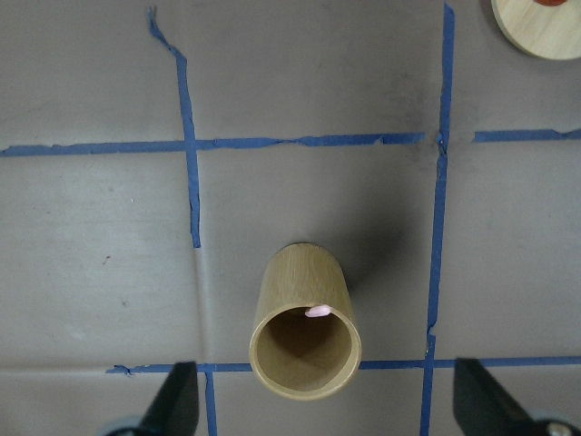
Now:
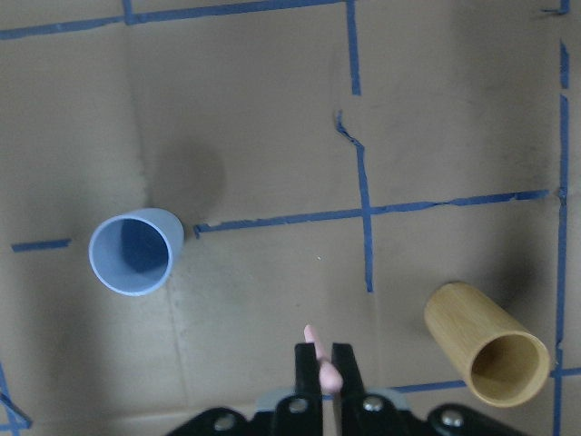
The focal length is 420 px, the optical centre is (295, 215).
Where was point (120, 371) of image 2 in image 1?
out of view
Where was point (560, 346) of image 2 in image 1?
[432, 331]
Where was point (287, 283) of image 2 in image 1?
[94, 229]
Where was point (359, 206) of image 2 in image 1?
[182, 138]
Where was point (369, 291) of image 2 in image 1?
[196, 246]
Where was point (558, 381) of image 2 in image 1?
[429, 373]
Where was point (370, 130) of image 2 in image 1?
[193, 36]
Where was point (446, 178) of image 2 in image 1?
[291, 108]
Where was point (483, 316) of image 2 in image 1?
[295, 283]
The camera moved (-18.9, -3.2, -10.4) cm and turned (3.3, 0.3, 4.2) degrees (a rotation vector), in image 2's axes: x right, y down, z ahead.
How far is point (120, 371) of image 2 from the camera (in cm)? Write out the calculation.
Same point in image 1: out of view, so can't triangulate
Depth ≈ 53.9 cm
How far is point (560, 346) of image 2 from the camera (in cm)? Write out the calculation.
Same point in image 1: (432, 331)
Lens distortion: small
Without the rotation = (432, 331) rotated by (-3.3, -0.3, -4.2) degrees = (441, 347)
Shift in x = 441 − 560 = -119 px
Pixels from centre = 441 − 295 = 146 px
Depth = (focal length × move right − pixels from centre × move ahead) / shift = (420 × (-18.9) − 146 × (-10.4)) / (-119) = (-7938 − (-1518.4)) / (-119) = -6419.6 / (-119) = 53.9 cm
